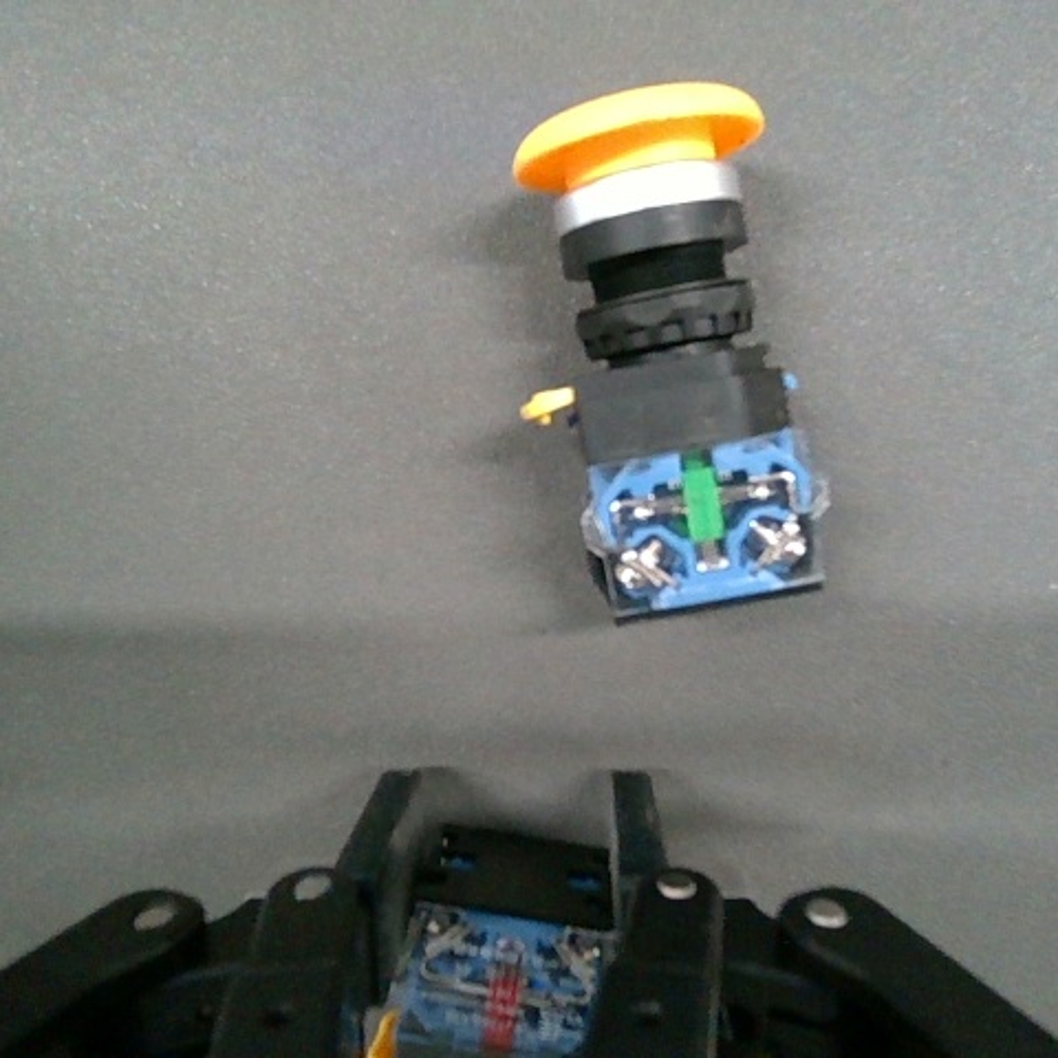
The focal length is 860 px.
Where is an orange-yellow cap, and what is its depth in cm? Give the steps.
Pixel: (691, 120)
Endpoints: (515, 159), (756, 105)
Size in pixels = sqrt((756 - 515)^2 + (159 - 105)^2) = 247 px
Real size: about 3.5 cm
Distance = focal length * real size / size in pixels = 860 * 3.5 / 247 = 12.2 cm
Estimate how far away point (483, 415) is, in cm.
15.5
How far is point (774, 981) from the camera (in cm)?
10.4
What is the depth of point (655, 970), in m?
0.09
